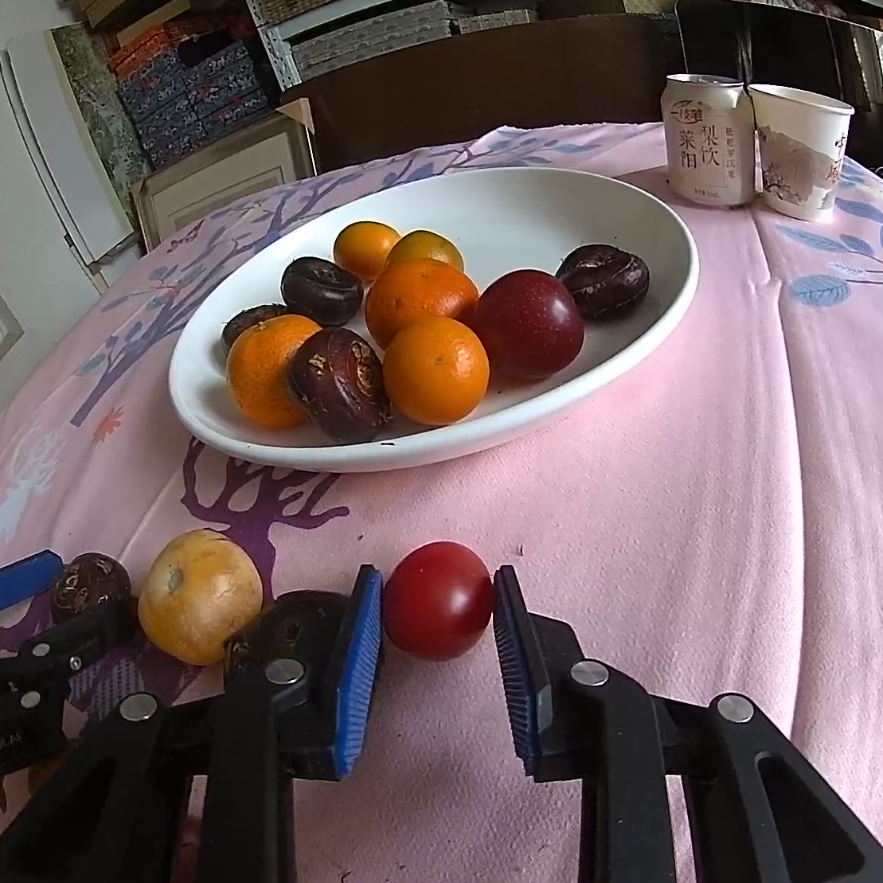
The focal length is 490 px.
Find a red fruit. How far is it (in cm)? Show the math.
Location: (530, 329)
Edge pixels: (507, 274), (550, 375)
Apparent size = √((550 − 507)² + (375 − 274)²) = 110 px
True size ≈ 3.8 cm
Depth = focal length × true size ÷ apparent size = 490 × 3.8 ÷ 110 = 16.9 cm
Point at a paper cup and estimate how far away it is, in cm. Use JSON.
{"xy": [791, 174], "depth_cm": 20.8}
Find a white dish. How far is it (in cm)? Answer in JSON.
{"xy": [504, 217], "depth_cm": 27.8}
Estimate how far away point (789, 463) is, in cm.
13.1
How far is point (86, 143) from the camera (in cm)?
95.2
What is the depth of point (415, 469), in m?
0.17
